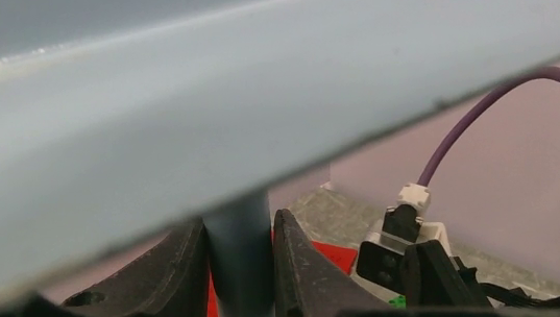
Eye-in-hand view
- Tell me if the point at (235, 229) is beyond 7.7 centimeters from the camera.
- yes
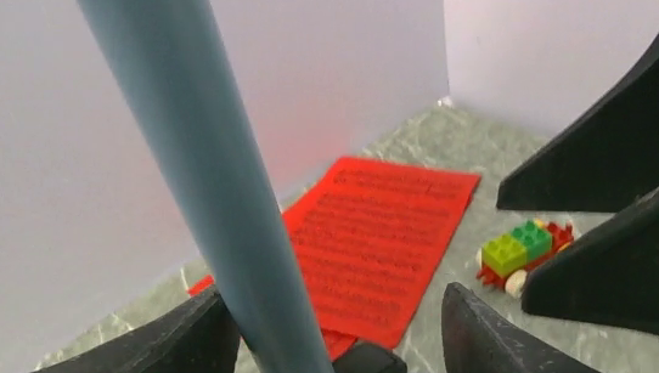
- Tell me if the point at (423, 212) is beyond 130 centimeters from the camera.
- no
